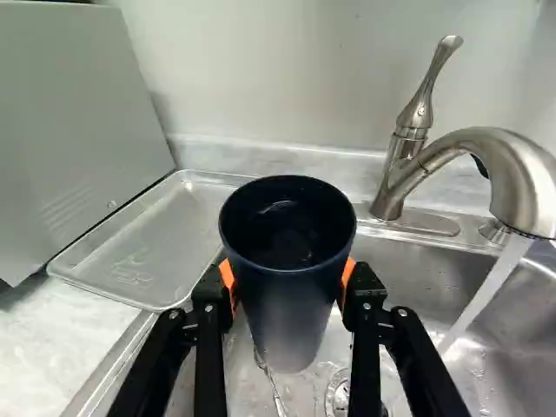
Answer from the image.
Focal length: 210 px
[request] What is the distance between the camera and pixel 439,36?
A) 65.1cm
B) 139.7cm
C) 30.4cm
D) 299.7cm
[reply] C) 30.4cm
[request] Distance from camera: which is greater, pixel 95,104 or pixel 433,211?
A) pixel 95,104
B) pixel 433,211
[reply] B) pixel 433,211
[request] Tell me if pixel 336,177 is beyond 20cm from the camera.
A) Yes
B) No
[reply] A) Yes
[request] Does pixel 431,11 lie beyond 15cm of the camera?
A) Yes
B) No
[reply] A) Yes
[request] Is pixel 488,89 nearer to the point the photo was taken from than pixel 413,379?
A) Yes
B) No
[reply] B) No
